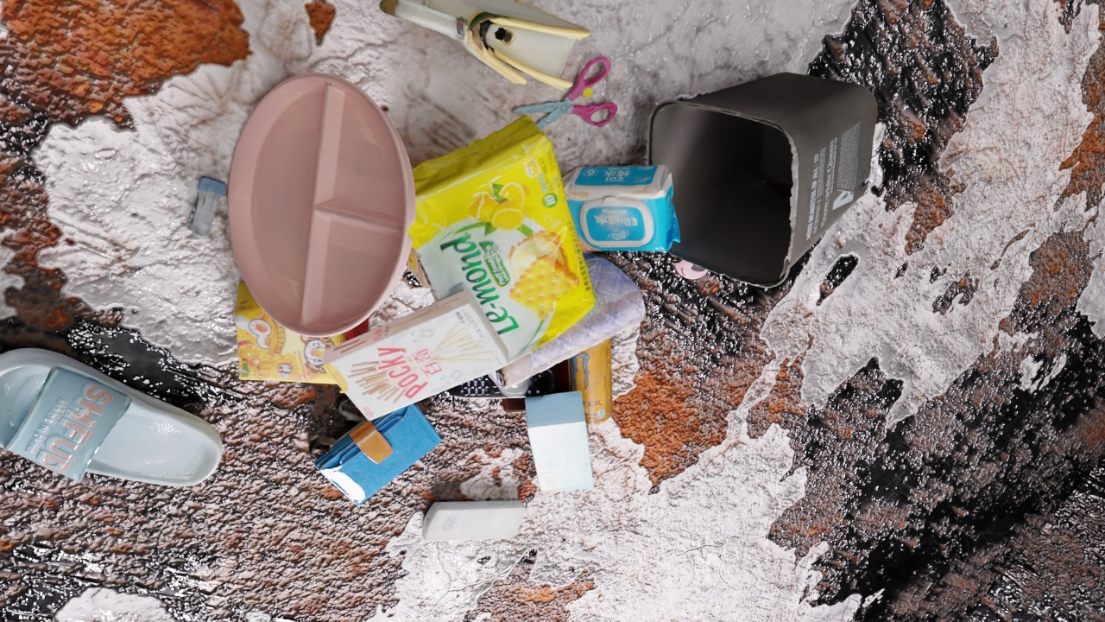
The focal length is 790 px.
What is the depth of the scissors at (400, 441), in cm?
97.0
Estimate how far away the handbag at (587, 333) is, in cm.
92.8
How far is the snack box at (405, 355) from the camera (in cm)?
75.6
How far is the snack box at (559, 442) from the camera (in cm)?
105.4
